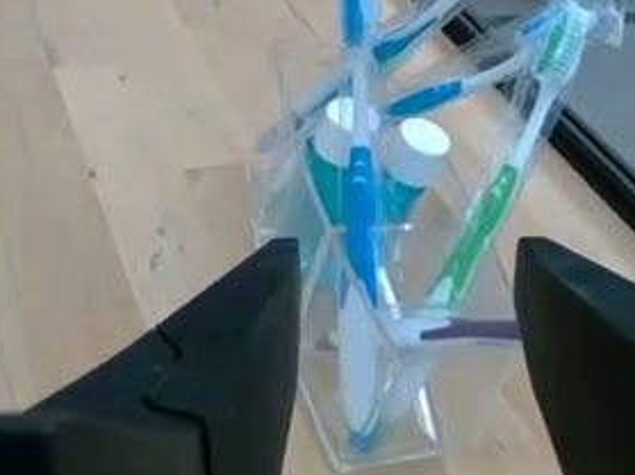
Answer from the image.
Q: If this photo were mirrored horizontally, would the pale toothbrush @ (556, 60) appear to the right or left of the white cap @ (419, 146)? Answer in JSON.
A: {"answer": "left"}
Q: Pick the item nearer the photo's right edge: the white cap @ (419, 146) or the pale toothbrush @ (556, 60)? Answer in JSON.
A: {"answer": "the pale toothbrush"}
